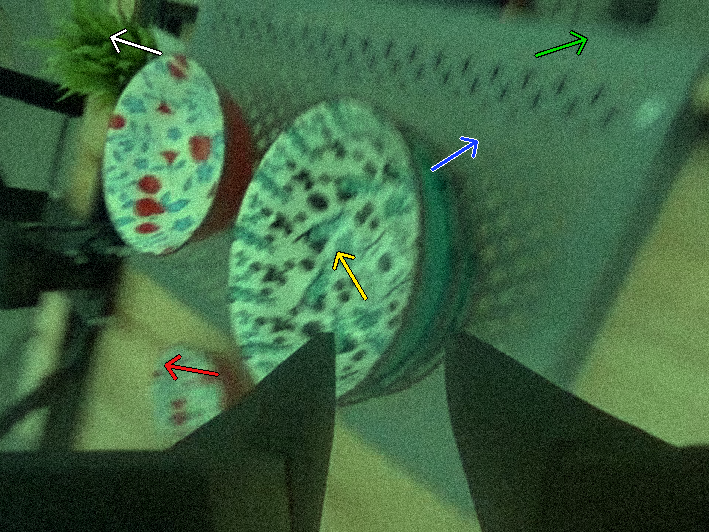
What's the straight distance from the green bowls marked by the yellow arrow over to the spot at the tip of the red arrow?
Just about 383 millimetres.
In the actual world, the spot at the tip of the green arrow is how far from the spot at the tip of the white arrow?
Estimated: 450 millimetres.
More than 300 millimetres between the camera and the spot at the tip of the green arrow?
No.
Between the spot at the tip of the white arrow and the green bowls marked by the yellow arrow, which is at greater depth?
I'd go with the spot at the tip of the white arrow.
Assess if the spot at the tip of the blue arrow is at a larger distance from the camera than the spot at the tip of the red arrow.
No.
